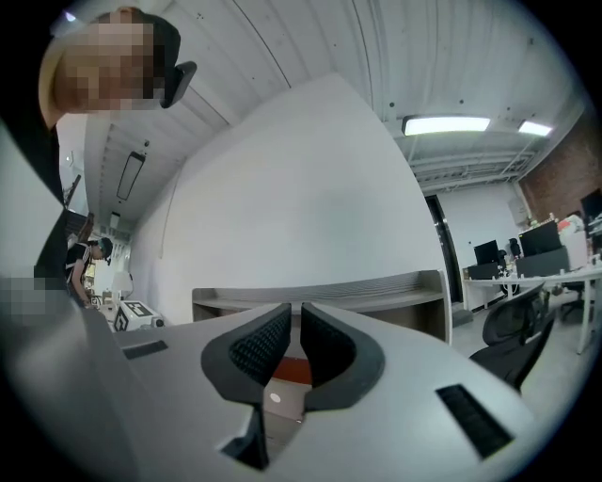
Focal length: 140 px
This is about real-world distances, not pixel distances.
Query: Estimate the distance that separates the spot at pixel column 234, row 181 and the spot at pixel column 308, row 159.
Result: 467 mm
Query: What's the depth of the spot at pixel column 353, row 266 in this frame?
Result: 440 mm
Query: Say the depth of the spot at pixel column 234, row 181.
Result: 777 mm
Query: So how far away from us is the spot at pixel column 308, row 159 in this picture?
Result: 611 mm
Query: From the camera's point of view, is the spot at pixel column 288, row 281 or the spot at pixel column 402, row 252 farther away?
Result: the spot at pixel column 288, row 281
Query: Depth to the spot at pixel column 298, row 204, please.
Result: 570 mm
